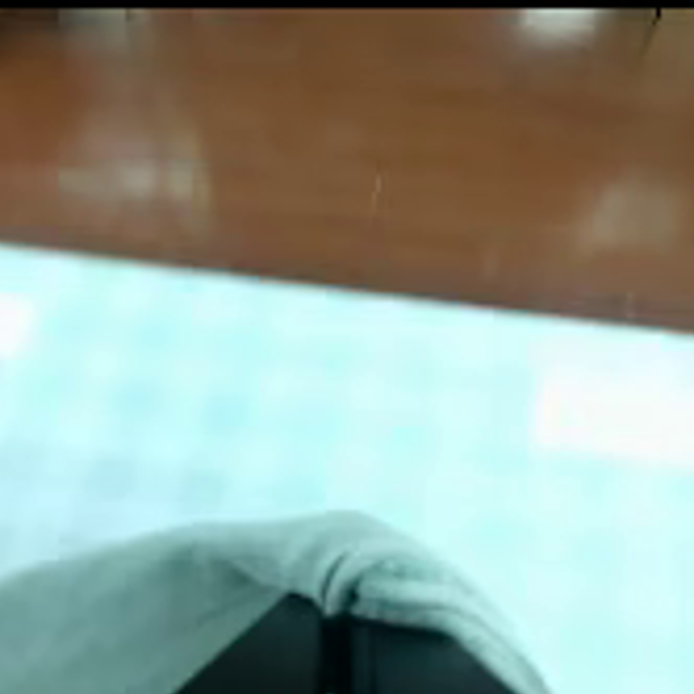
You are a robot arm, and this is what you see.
### Would the spot at pixel <495, 290> be more than 200 centimetres from the camera in this shot?
no

### Which is at a greater distance from the camera, the spot at pixel <52, 278> or the spot at pixel <591, 629>?
spot at pixel <52, 278>

### Camera distance of the spot at pixel <290, 650> (cm)? Digits only.
14.9

### The spot at pixel <303, 432> further away than the spot at pixel <369, 662>?
yes

### What depth does the camera see the spot at pixel <22, 395> at (cm)? Digits only.
81.4

### how far apart the spot at pixel <52, 278> and the spot at pixel <369, 662>
Report lengths in cm. Digits only.
80.4

